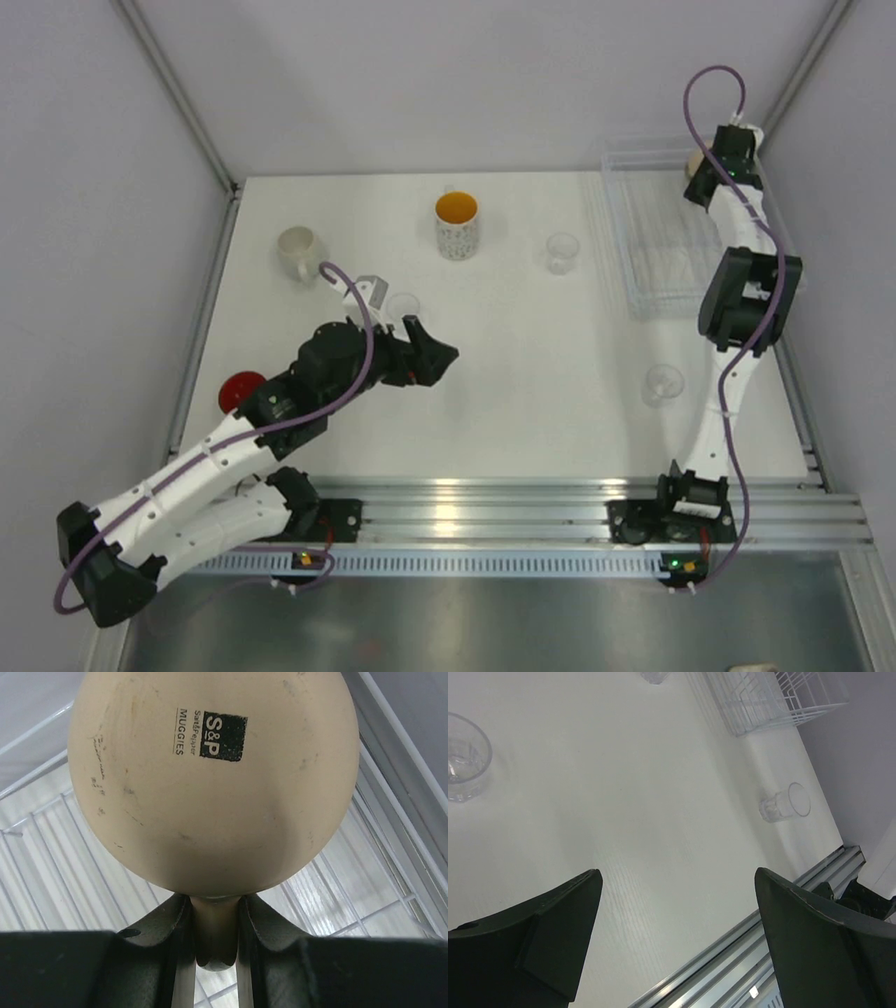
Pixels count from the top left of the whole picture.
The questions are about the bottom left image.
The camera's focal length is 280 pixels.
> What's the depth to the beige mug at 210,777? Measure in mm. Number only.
74
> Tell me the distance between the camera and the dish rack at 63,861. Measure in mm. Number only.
233
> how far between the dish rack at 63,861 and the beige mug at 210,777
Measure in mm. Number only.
211
